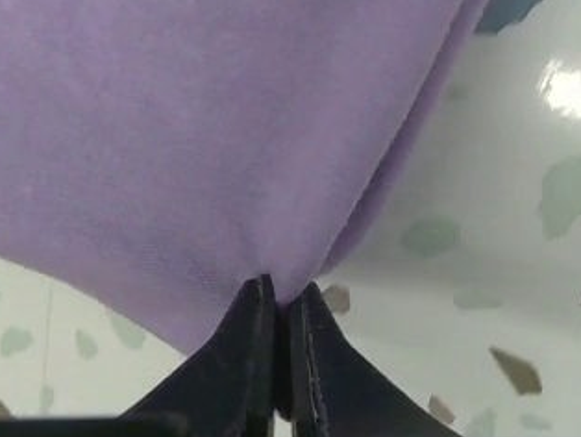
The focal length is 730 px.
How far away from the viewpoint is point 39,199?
161 mm

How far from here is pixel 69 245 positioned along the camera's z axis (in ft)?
0.529

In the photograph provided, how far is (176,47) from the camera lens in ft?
0.486

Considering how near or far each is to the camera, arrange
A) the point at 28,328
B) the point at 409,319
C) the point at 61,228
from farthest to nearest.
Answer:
the point at 28,328, the point at 409,319, the point at 61,228

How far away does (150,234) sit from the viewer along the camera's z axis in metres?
0.157

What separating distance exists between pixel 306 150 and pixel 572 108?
0.185 ft

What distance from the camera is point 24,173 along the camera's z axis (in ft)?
0.528

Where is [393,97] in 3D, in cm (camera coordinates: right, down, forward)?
(2.0, -2.3, 14.0)

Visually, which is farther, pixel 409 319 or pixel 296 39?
pixel 409 319

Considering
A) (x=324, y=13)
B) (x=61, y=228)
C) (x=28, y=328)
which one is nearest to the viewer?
(x=324, y=13)

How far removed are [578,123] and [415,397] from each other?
0.281 ft

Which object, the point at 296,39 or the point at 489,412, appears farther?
the point at 489,412

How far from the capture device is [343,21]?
14.0 cm

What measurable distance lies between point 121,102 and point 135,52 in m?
0.011

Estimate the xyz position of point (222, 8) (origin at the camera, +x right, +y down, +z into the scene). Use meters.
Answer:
(-0.013, -0.041, 0.143)

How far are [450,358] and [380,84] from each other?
82mm

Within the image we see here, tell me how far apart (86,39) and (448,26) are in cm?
7.4

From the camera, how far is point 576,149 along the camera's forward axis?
0.509 feet

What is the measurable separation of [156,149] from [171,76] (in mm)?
16

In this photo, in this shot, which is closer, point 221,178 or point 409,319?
point 221,178

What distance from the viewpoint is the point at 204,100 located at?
0.494 ft

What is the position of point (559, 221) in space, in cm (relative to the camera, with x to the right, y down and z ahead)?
(6.1, 0.1, 16.4)

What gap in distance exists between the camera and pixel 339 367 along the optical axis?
9.6 centimetres
